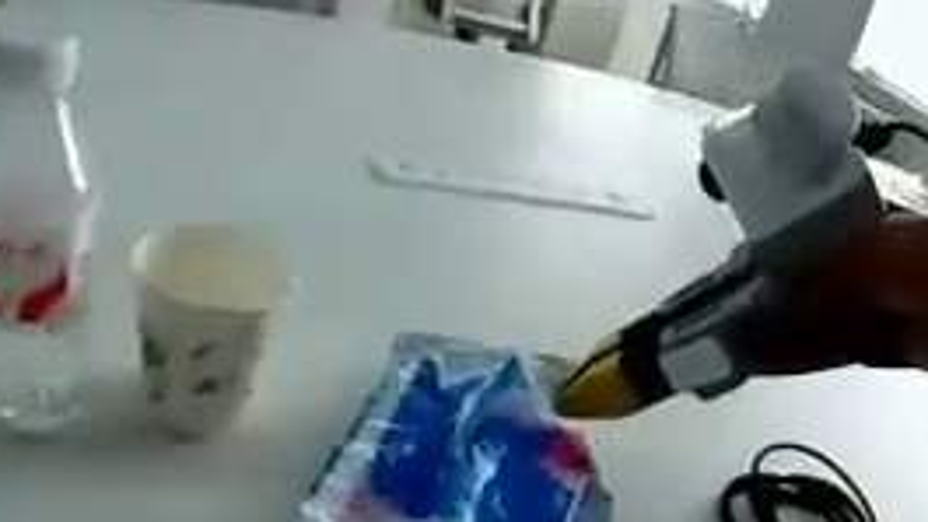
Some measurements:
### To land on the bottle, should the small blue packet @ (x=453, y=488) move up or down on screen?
Up.

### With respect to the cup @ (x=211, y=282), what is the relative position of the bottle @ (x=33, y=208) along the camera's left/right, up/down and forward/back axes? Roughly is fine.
Left 5 centimeters / up 2 centimeters / back 9 centimeters.

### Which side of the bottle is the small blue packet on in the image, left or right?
Right.

